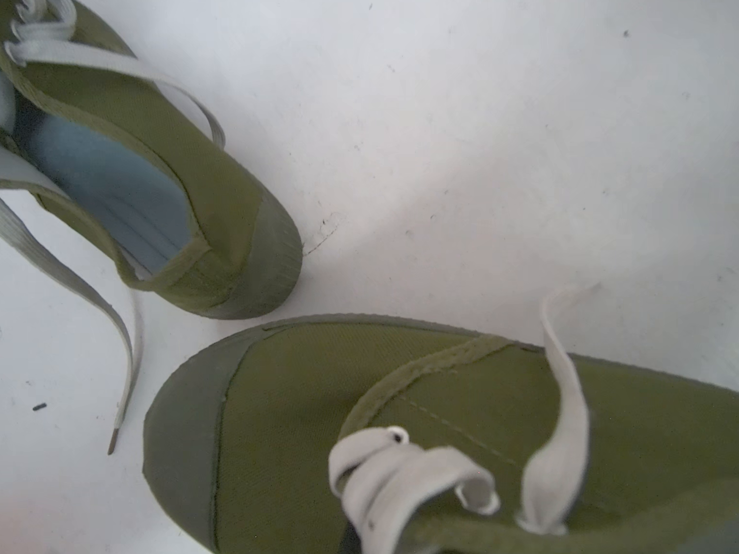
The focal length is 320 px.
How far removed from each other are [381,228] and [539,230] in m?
0.077

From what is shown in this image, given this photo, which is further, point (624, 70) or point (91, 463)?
point (91, 463)

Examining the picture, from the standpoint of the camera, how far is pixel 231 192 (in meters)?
0.131

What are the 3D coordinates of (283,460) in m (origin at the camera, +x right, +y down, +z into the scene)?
(-0.028, 0.056, 0.102)

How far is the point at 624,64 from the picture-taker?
165 mm

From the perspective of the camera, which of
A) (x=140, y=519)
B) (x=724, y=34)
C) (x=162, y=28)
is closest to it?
(x=724, y=34)

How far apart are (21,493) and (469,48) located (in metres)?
0.379

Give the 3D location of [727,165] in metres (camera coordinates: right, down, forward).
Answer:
(0.158, -0.047, 0.153)

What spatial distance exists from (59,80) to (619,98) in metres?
0.233

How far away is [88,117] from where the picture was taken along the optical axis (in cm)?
11.1

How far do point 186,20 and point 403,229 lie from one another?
198 mm

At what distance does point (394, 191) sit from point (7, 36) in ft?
0.504

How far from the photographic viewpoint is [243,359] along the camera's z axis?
0.116 meters

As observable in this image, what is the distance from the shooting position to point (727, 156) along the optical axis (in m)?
0.153

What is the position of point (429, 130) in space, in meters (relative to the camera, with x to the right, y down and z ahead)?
(0.032, -0.072, 0.177)

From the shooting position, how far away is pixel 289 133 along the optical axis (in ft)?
0.629

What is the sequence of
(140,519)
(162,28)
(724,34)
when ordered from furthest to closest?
(162,28)
(140,519)
(724,34)

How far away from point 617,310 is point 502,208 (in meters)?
0.067

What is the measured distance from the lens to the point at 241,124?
0.651 ft

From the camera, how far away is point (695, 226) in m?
0.152

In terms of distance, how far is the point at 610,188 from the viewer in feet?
0.524

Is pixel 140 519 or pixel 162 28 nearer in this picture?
pixel 140 519
